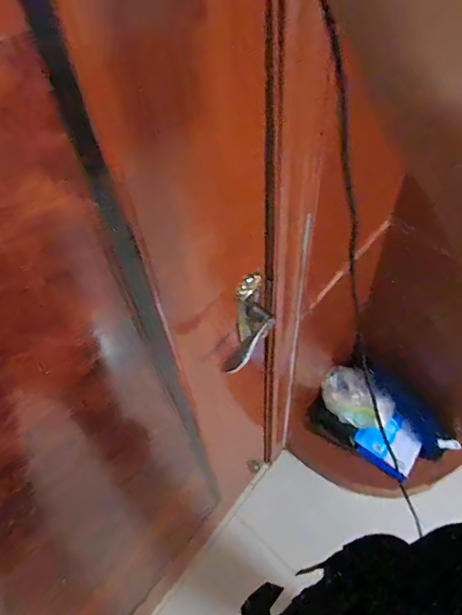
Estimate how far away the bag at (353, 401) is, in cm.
127.8
